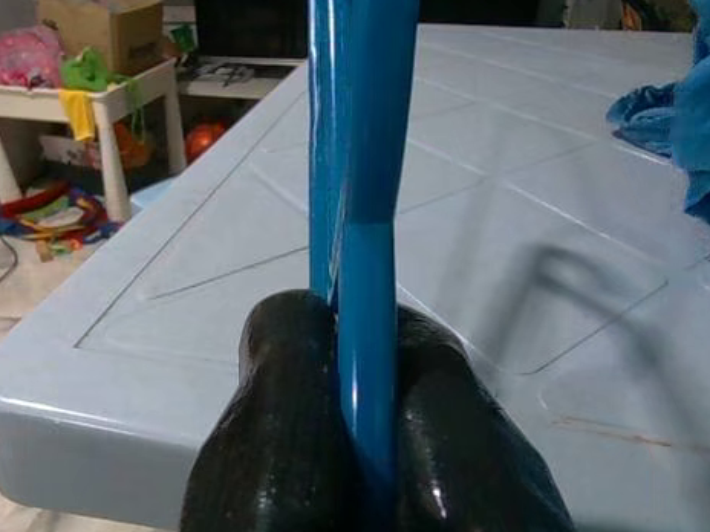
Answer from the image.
What distance separates the point at [256, 280] from the point at [684, 502]? I need it in centimeters. Answer in a sentence.

It's about 15.4 cm.

So how far is the point at [172, 465] from the point at [599, 384]? I need it in centimeters. Tell me briefly.

Somewhere around 13.1 cm.

distance the point at [355, 352] and the point at [354, 231]
I need it in centimeters. Tell me briefly.

1.5 cm

Which would the camera see as farther away: the point at [256, 280] or the point at [172, 465]? Answer in a sentence.

The point at [256, 280] is the more distant one.

Is the point at [599, 384] more distant from the camera than 40 cm? (Y/N)

N

